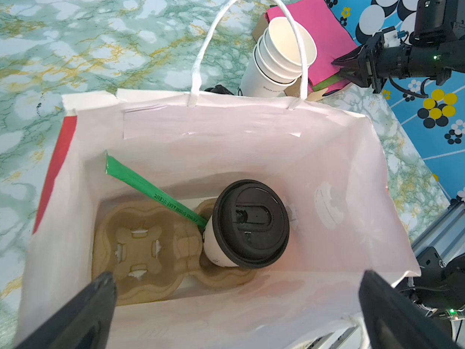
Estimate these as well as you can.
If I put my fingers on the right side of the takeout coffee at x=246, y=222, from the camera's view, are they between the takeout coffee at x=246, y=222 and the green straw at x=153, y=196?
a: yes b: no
b

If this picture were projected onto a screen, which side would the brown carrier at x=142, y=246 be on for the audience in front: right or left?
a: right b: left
b

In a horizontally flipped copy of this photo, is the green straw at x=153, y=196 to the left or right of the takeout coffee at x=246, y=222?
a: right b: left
a

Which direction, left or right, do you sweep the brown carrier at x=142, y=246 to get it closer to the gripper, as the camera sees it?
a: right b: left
a

